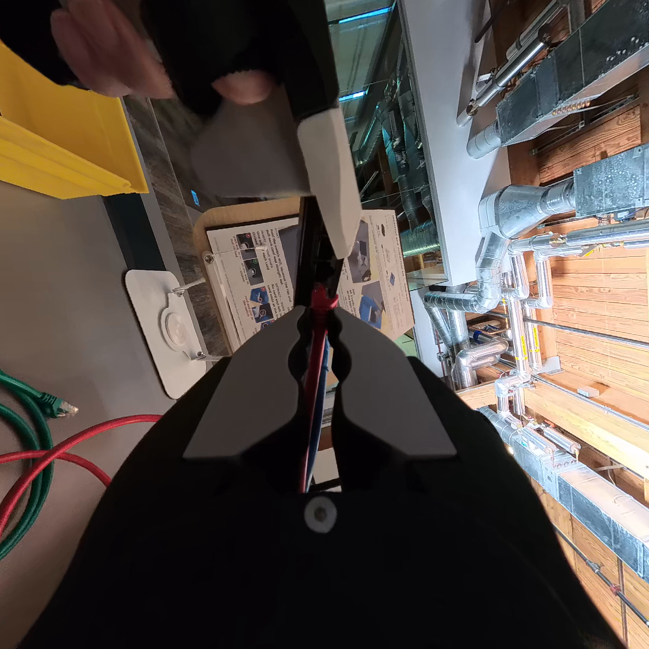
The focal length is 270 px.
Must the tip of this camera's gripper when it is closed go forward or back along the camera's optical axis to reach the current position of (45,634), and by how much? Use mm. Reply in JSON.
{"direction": "back", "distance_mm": 105}

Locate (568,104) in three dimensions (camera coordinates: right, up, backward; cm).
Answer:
(151.7, 136.7, -169.6)

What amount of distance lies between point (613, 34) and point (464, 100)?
1.370 meters

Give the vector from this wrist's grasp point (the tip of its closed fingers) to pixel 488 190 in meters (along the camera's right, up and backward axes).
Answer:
(1.622, 1.321, -2.544)

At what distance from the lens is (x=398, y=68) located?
10.536 feet

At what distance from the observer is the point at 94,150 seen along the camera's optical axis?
0.333m

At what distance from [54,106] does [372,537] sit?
0.520 m

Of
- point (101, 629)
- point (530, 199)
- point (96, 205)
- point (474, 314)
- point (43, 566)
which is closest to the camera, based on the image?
point (101, 629)

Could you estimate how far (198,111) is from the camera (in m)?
0.094

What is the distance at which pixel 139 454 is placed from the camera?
6.5 centimetres

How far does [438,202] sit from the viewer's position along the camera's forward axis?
8.806 ft

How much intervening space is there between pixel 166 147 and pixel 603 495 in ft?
15.483

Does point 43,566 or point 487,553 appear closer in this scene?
point 487,553

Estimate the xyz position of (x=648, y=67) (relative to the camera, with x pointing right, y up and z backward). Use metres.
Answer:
(1.844, 1.467, -1.552)

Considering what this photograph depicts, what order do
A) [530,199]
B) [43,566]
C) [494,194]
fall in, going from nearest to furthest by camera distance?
[43,566] < [530,199] < [494,194]

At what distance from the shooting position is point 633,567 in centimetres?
182.8

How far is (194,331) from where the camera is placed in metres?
0.589

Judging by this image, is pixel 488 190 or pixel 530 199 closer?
pixel 530 199

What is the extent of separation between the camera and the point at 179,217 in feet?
8.086

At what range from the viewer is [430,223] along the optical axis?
3779 millimetres

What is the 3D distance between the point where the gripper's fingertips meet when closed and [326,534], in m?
0.107

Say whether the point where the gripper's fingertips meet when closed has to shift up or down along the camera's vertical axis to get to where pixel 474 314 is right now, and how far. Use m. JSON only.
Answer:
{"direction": "up", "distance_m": 0.153}

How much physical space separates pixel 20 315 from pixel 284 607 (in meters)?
0.367

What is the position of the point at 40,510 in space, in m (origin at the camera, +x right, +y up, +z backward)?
(-0.250, -0.163, -0.240)

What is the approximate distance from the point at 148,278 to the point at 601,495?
3205 millimetres

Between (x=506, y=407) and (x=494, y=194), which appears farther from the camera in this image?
(x=506, y=407)

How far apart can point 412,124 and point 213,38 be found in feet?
13.455
